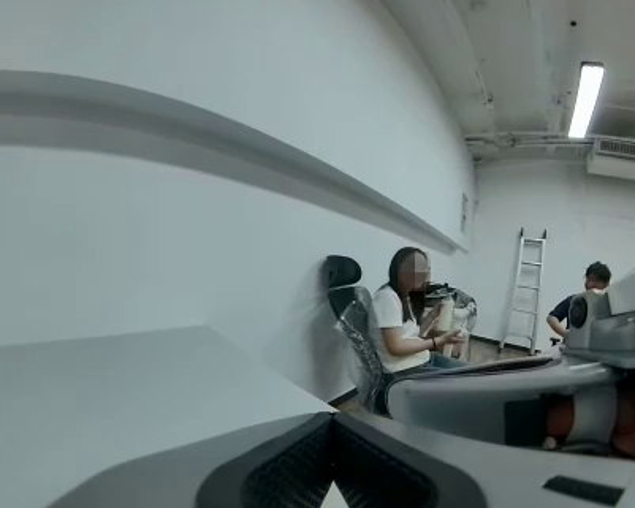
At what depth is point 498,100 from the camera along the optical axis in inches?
87.27

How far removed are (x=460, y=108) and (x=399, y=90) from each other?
1.523 meters

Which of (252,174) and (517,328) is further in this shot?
(517,328)

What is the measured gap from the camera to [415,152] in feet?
5.738

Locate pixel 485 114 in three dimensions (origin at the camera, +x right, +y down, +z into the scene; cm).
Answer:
(197.1, -177.3, 240.7)

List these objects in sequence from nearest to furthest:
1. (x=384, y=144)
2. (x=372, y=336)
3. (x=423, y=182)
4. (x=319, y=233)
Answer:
(x=372, y=336), (x=319, y=233), (x=384, y=144), (x=423, y=182)

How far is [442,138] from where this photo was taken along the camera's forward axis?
2238 millimetres

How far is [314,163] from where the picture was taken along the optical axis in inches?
42.61

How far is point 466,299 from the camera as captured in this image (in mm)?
1806

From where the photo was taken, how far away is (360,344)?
106.7 cm

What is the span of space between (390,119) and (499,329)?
332.3cm

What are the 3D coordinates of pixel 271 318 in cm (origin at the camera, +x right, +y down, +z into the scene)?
(-21.7, 29.8, 107.4)

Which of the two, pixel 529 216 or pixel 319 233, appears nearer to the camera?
pixel 319 233

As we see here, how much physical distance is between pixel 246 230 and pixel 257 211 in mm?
96

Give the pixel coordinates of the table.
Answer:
(60, 385)

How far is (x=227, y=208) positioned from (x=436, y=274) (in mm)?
2489

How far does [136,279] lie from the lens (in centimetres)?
68.6

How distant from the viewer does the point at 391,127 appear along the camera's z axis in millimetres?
1478
